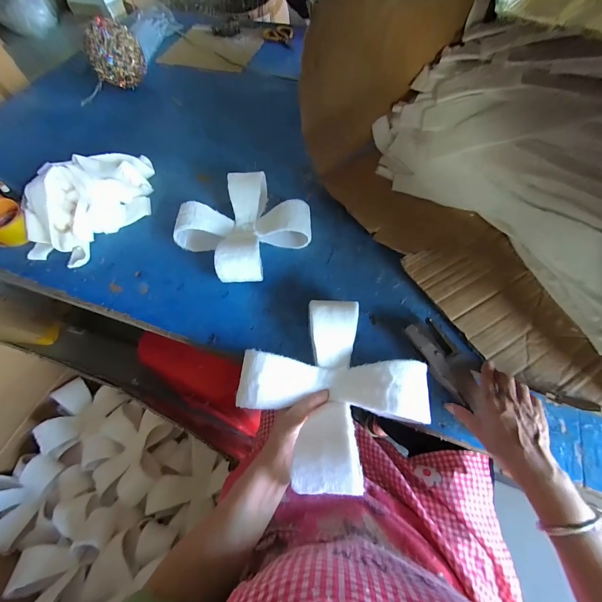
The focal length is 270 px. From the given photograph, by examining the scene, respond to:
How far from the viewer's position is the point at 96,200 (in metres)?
0.59

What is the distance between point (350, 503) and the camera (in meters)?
0.39

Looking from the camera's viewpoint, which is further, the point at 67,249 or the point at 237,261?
the point at 67,249

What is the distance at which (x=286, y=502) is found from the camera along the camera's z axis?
40.4cm

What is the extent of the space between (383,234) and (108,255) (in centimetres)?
57.2

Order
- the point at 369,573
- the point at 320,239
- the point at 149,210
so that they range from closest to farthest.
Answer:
the point at 369,573
the point at 320,239
the point at 149,210

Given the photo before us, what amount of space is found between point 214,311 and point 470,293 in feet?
1.49

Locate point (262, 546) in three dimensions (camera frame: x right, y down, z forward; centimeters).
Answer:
(-5.2, 32.7, 36.6)

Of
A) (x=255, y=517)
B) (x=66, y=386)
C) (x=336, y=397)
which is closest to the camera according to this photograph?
(x=255, y=517)

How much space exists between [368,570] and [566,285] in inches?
20.46

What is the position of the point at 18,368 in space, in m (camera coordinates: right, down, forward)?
(-0.761, 0.182, 0.740)

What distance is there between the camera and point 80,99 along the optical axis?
2.973 ft

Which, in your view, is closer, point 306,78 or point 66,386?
point 306,78

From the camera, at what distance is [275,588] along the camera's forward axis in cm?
21.2

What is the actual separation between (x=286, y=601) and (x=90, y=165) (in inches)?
32.14

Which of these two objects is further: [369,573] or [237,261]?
[237,261]

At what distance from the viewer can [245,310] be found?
50.3 centimetres

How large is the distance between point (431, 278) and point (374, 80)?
426mm

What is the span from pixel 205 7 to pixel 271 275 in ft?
7.60

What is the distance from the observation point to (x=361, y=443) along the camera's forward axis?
50.3cm

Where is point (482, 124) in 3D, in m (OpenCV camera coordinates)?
(0.337, -0.329, 0.511)

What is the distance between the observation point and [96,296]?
1.707 ft

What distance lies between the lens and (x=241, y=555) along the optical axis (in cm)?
31.1
